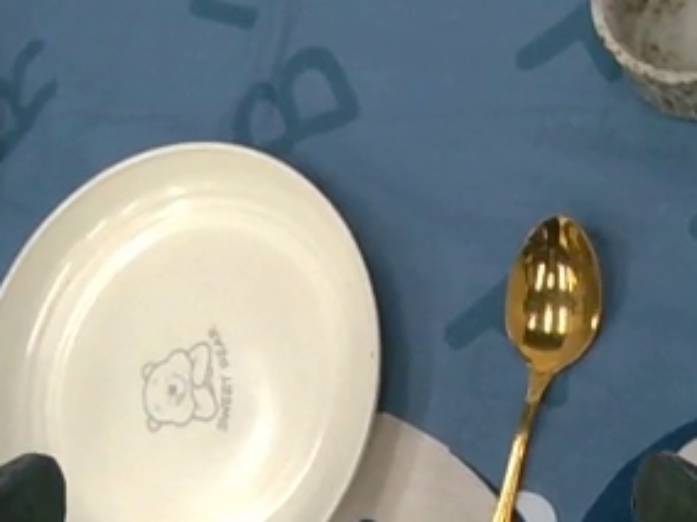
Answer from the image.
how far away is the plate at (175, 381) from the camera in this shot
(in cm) 40.5
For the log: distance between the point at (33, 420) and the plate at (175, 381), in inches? 3.0
